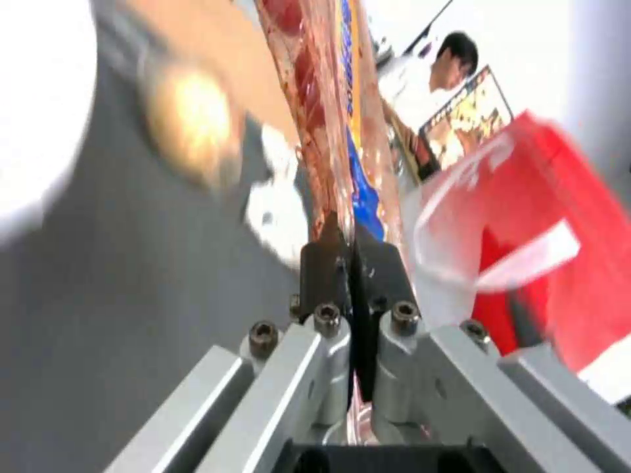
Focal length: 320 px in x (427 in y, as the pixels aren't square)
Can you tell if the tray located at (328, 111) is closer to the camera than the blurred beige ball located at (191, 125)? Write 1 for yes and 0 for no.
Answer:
1
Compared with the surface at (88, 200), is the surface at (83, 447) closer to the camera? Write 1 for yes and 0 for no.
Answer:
1
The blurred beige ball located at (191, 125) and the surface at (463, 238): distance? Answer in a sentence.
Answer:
The real-world distance between the blurred beige ball located at (191, 125) and the surface at (463, 238) is approximately 11.3 inches.
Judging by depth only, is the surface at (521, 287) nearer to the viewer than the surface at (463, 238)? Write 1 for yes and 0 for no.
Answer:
1
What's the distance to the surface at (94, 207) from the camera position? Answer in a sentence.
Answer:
Relative to the camera, the surface at (94, 207) sits at a depth of 7.8 inches.
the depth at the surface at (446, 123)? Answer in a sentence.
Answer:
The depth of the surface at (446, 123) is 58.7 inches.
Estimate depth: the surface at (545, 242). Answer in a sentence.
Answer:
The surface at (545, 242) is at a depth of 11.0 inches.
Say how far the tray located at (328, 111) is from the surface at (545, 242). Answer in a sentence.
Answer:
Measured point to point, the tray located at (328, 111) and the surface at (545, 242) are 9.9 inches apart.
